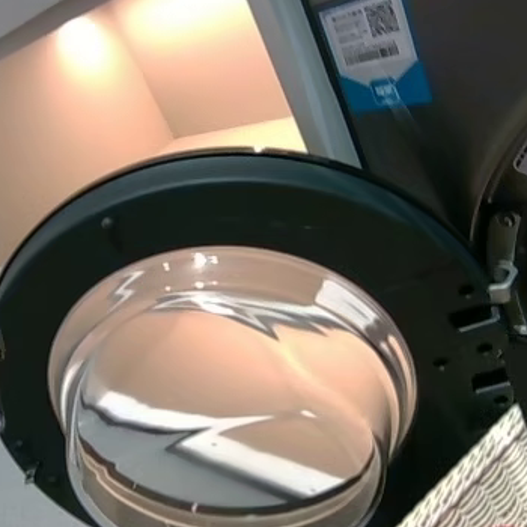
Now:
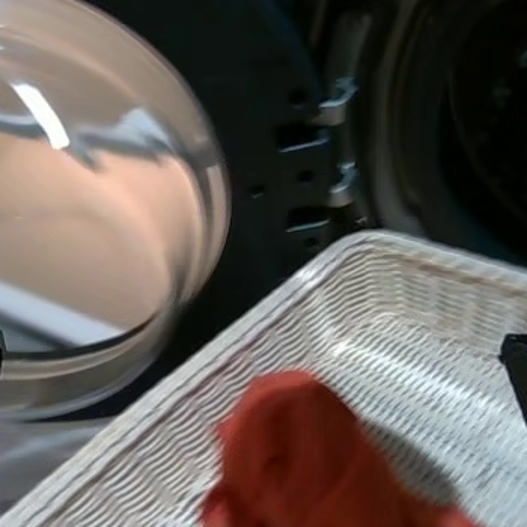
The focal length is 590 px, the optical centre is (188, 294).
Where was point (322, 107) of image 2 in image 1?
[491, 290]
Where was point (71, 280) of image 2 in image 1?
[292, 453]
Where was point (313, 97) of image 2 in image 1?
[481, 286]
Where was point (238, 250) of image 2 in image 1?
[432, 413]
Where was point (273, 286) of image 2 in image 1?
[470, 444]
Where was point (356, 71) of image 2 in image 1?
[515, 256]
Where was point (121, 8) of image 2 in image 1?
[313, 253]
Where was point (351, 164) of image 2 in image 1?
[526, 328]
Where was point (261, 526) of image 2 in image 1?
out of view
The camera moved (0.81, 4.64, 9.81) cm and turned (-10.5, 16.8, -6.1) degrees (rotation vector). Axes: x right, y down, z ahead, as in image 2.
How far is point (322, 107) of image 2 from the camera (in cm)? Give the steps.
Match in image 1: (491, 290)
Lens distortion: small
Corrected for the turn = (491, 290) rotated by (10.5, -16.8, 6.1) degrees = (303, 207)
Parallax in y = 207 - 107 = 100 px
Pixels from centre = 207 - 294 = -87 px
Depth = (focal length * move down - pixels from centre * move ahead) / parallax = (590 * 4.64 - (-87) * 9.81) / 100 = (2737.6 - (-853.47)) / 100 = 3591.07 / 100 = 35.9 cm
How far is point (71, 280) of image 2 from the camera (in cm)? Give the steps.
Match in image 1: (292, 453)
Lens distortion: small
Corrected for the turn = (292, 453) rotated by (10.5, -16.8, 6.1) degrees = (106, 341)
Parallax in y = 341 - 280 = 61 px
Pixels from centre = 341 - 294 = 47 px
Depth = (focal length * move down - pixels from centre * move ahead) / parallax = (590 * 4.64 - 47 * 9.81) / 61 = (2737.6 - 461.07) / 61 = 2276.53 / 61 = 37.3 cm
